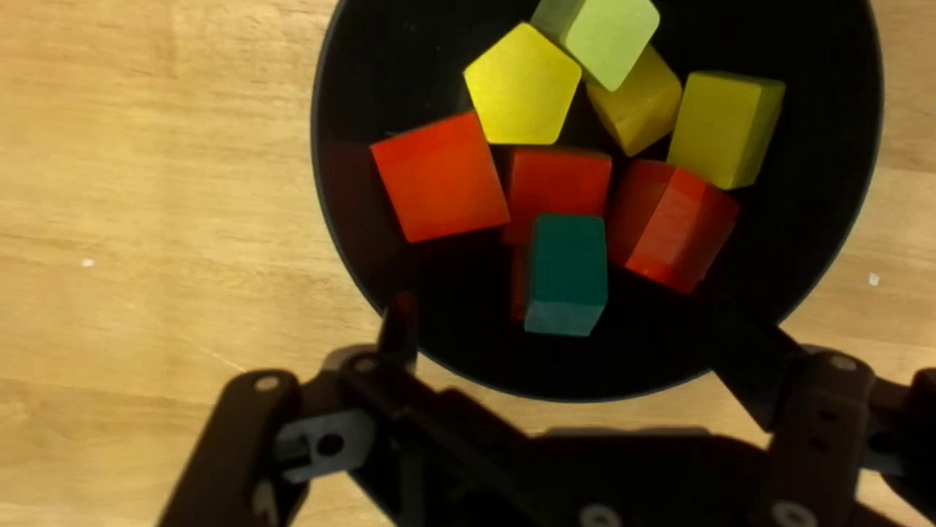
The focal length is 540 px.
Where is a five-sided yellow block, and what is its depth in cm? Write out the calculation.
Pixel: (523, 88)
Opposite edges: (484, 136), (557, 47)
Size in pixels = sqrt((557 - 484)**2 + (136 - 47)**2) = 115 px
Physical size ~ 3.7 cm
Distance from the camera = focal length * physical size / size in pixels = 540 * 3.7 / 115 = 17.4 cm
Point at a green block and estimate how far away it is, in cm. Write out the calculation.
Pixel: (566, 263)
Opposite edges: (563, 335), (573, 215)
Size in pixels = sqrt((573 - 563)**2 + (335 - 215)**2) = 120 px
Physical size ~ 4.2 cm
Distance from the camera = focal length * physical size / size in pixels = 540 * 4.2 / 120 = 18.9 cm
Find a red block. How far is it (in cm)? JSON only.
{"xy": [560, 182], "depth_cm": 19.7}
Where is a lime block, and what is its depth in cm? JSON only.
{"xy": [613, 36], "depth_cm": 17.4}
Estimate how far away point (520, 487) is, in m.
0.072
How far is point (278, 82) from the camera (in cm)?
22.3
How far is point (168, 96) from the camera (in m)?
0.226
